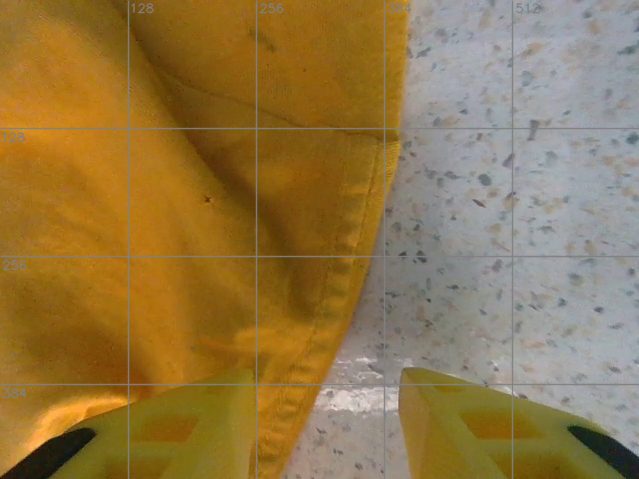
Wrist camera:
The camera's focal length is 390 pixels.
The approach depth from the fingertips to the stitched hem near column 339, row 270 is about 2.2 centimetres.
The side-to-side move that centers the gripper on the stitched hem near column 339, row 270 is 0.3 centimetres right.
